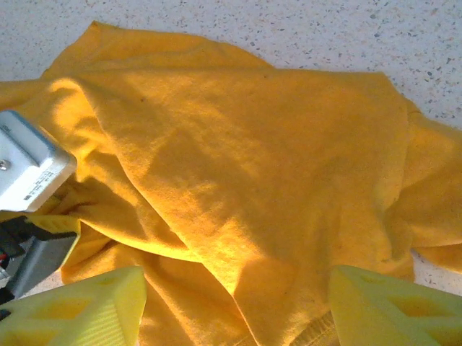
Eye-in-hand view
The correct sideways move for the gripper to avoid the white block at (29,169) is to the right.
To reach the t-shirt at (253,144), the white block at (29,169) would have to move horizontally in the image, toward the right.
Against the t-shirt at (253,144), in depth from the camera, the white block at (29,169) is closer.
